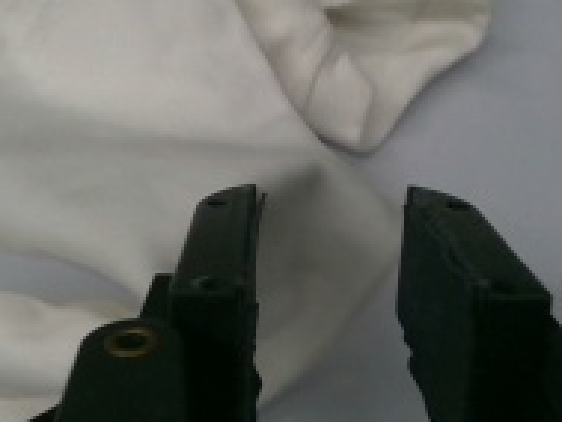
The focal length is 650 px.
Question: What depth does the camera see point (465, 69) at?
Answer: 21.0 cm.

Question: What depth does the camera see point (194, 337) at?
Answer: 7.4 cm.

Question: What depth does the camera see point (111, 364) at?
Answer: 6.5 cm.

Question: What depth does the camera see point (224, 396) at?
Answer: 7.4 cm.

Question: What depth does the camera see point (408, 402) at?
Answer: 15.6 cm.

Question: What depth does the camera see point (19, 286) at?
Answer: 18.1 cm.

